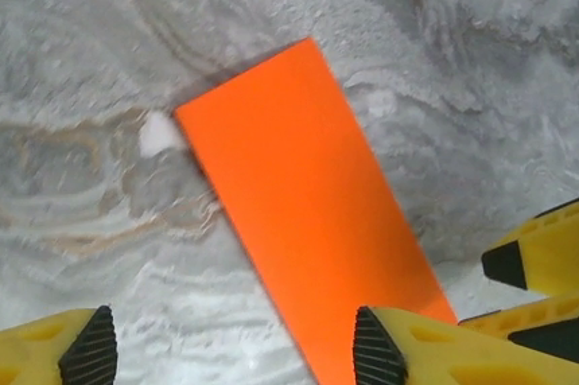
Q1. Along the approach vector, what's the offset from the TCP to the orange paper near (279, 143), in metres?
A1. 0.145 m

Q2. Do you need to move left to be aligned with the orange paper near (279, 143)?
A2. nope

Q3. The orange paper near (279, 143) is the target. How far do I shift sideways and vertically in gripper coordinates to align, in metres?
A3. 0.020 m right; 0.033 m down

